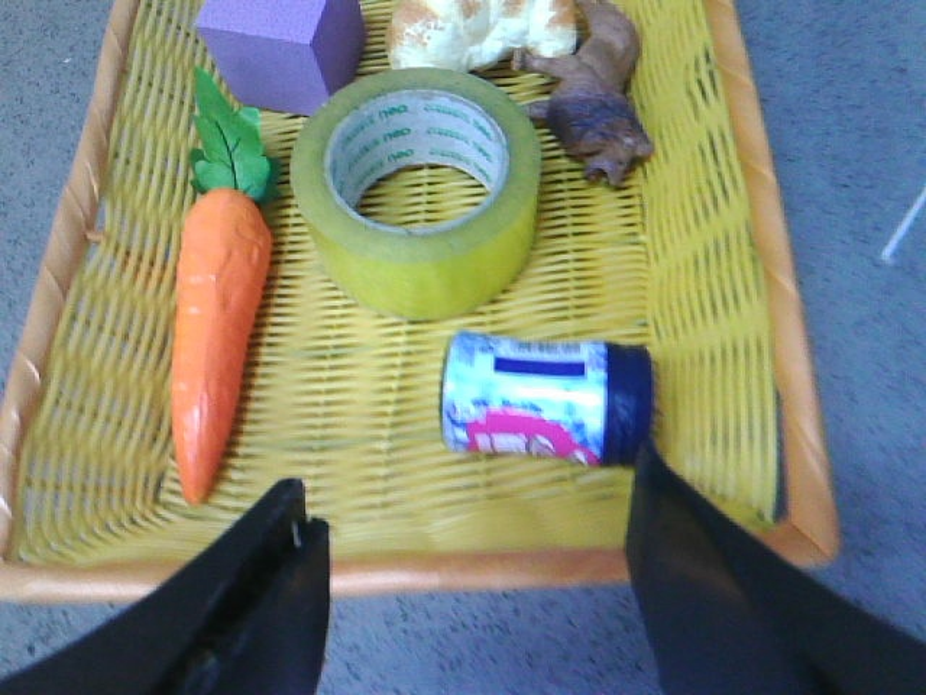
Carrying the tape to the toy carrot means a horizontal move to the left in the frame.
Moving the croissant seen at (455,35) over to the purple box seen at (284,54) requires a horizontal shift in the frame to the left.
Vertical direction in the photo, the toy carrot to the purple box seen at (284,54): up.
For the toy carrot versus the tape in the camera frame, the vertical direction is down.
